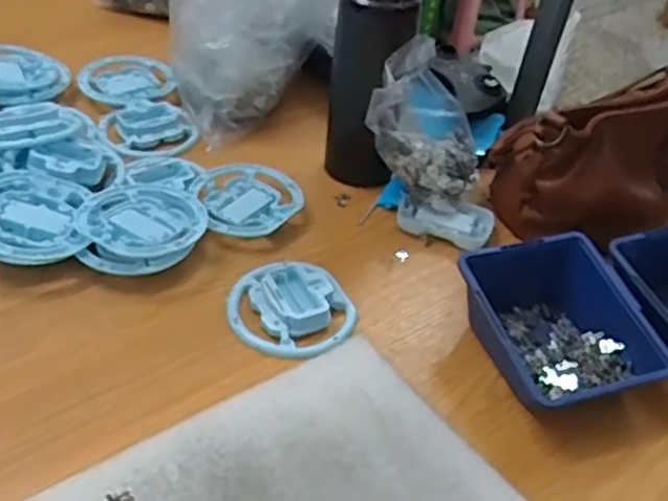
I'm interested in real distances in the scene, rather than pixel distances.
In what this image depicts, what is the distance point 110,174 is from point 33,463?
29.3 centimetres

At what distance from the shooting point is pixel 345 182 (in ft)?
2.393

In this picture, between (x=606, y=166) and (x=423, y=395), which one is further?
(x=606, y=166)

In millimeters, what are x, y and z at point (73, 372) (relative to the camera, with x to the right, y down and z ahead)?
(-191, 90, 525)

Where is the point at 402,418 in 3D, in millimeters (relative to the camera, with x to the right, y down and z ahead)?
(48, 120, 510)

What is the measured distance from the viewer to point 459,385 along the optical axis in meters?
0.548

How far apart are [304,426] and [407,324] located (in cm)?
13.4

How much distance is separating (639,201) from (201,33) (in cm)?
45.5

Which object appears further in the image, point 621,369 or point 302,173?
point 302,173

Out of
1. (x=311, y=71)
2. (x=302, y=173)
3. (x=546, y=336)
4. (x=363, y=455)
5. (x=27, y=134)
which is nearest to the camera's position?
(x=363, y=455)

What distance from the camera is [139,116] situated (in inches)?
29.74

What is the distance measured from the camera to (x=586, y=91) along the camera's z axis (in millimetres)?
2142

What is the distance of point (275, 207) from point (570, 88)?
1.754 m

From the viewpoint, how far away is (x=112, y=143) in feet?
2.388

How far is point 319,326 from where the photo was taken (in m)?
0.565

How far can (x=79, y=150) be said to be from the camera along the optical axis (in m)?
0.658

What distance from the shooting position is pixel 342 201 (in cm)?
70.3

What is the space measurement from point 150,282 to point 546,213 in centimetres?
35.5

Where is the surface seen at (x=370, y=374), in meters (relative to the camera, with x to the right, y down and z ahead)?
(0.027, 0.093, 0.536)

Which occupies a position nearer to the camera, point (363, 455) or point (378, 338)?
point (363, 455)

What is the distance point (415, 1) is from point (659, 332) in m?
0.340

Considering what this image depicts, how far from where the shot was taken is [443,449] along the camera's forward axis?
1.614ft

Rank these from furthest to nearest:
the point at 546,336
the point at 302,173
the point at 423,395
the point at 302,173
the point at 546,336
the point at 423,395
